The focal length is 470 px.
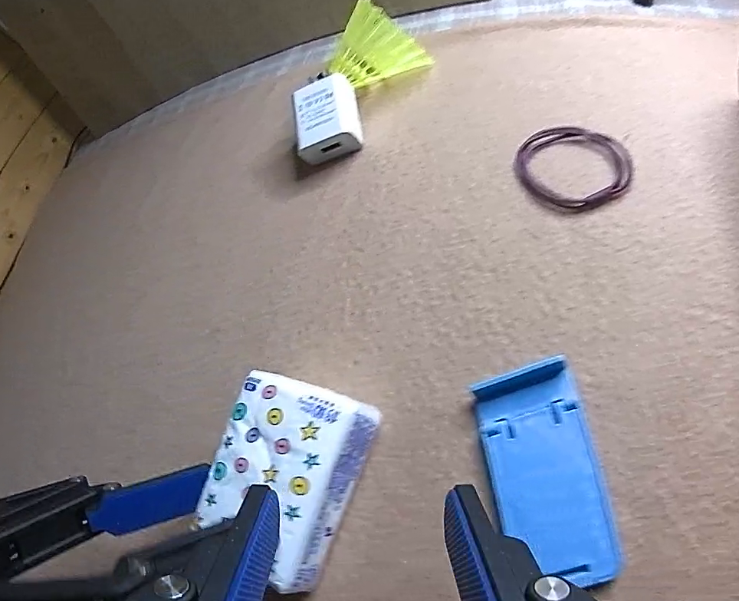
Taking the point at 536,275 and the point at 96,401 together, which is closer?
the point at 536,275

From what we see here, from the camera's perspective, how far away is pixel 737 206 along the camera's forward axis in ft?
0.508

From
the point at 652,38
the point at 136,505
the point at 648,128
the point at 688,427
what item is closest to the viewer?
the point at 688,427

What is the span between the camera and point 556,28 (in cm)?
25.5

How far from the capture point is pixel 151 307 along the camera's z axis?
296mm

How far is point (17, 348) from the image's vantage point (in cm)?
40.6

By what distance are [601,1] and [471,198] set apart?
209 mm

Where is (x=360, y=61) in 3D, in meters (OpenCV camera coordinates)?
(-0.005, -0.151, 0.273)

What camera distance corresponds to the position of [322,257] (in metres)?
0.241

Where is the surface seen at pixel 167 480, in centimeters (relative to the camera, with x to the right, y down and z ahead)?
(-8.2, 7.0, 16.9)

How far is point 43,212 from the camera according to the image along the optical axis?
562 mm

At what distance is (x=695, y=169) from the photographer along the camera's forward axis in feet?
0.561

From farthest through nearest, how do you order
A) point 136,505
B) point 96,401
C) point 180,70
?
point 180,70 > point 96,401 > point 136,505

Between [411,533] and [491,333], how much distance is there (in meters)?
0.081

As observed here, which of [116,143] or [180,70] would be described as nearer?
[180,70]

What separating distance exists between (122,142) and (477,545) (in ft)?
1.913

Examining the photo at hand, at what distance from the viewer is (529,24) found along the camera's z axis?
0.266 metres

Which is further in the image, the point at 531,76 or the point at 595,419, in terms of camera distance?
the point at 531,76

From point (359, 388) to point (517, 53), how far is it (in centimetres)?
22.3

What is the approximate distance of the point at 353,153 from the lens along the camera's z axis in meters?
0.272

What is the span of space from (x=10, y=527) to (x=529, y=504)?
19.1 cm

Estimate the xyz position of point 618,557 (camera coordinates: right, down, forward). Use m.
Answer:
(0.079, 0.077, 0.118)

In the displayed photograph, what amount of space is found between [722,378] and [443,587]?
124 mm
